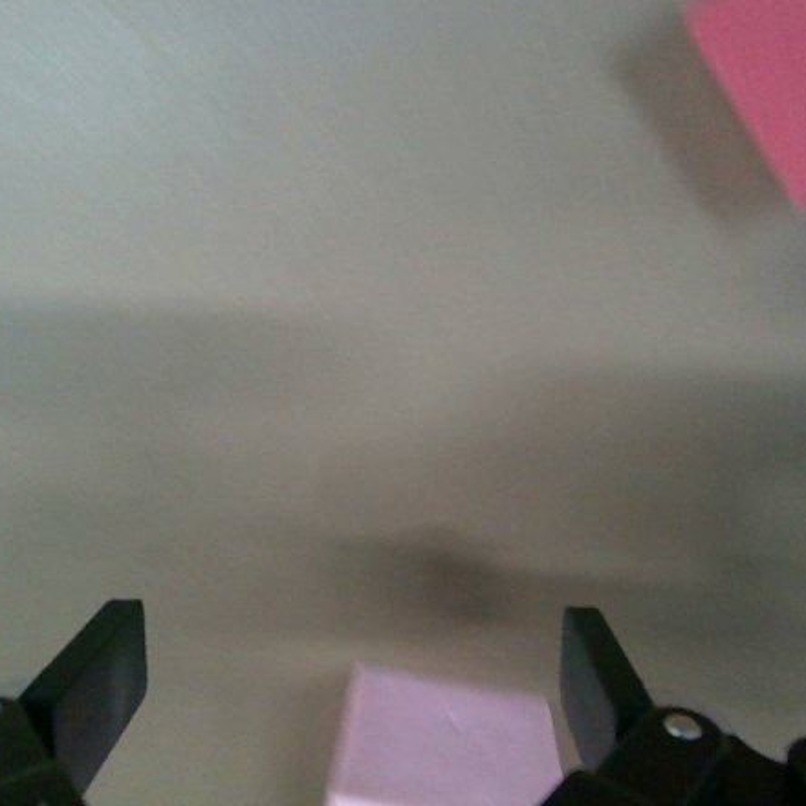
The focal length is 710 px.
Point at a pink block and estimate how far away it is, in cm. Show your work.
Pixel: (424, 742)
Edge pixels: (341, 736), (554, 736)
Size in the image = 554 − 341 = 213 px
True size ≈ 6.7 cm
Distance = focal length × true size ÷ size in the image = 710 × 6.7 ÷ 213 = 22.3 cm
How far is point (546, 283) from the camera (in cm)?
20.2
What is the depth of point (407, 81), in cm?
19.3
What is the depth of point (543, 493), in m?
0.216
